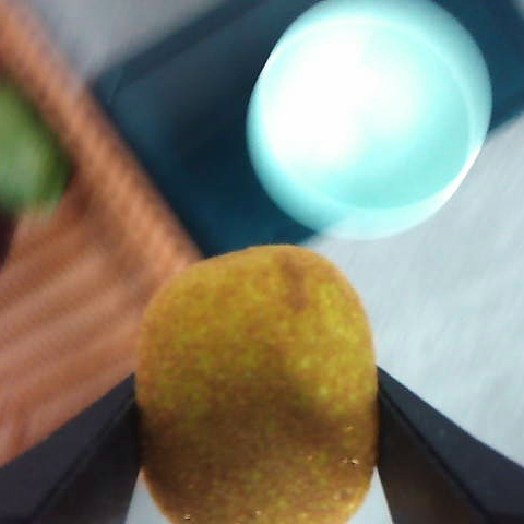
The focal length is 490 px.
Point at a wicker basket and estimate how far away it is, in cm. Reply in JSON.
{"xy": [12, 354], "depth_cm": 32.1}
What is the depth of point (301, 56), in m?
0.280
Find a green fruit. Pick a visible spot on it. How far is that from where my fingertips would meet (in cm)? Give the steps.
Where the fingertips would meet: at (263, 381), depth: about 12.3 cm
Green fruit: at (254, 360), depth: about 8.9 cm
Ahead = object depth - fingertip depth = 8.9 - 12.3 = -3.4 cm
Right of the fingertips: about -0.2 cm
Down from the fingertips: about -1.2 cm
Total distance = sqrt(ahead^2 + right^2 + down^2) = sqrt((-3.4)^2 + (-0.2)^2 + (-1.2)^2) = 3.6 cm
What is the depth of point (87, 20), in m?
0.318
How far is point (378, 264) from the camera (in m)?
0.328
